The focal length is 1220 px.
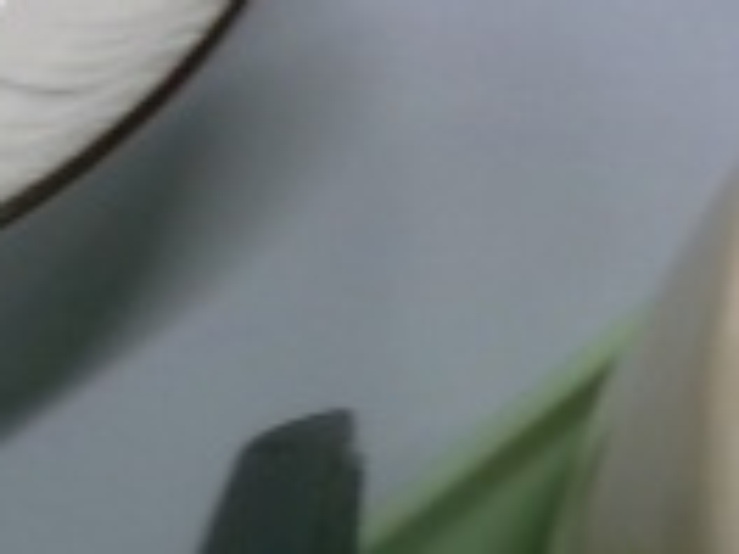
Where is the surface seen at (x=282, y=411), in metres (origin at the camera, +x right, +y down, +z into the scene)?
(-0.009, 0.015, 0.131)

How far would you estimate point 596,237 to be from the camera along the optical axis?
157 mm

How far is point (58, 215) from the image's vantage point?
0.440 ft

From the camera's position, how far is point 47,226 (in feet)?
0.436

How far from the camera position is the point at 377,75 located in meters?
0.158

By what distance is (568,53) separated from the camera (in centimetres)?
17.0

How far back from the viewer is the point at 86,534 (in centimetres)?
11.9

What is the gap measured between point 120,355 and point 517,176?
0.057 metres

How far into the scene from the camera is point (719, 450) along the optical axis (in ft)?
0.200

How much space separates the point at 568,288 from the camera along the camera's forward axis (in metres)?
0.152

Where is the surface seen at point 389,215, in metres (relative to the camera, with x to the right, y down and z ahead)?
(0.003, -0.007, 0.148)

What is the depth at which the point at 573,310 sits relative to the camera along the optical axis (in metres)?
0.150

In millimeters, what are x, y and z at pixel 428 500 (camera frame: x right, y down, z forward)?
(6, 23, 123)

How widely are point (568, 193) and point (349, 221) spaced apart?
0.031m
